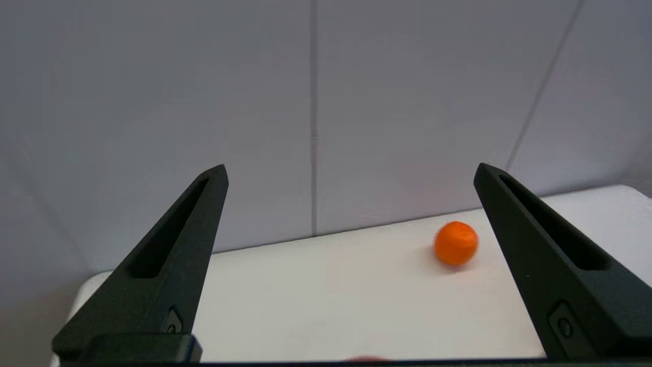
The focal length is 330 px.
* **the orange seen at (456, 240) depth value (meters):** 0.562
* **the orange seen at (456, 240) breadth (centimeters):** 7.7
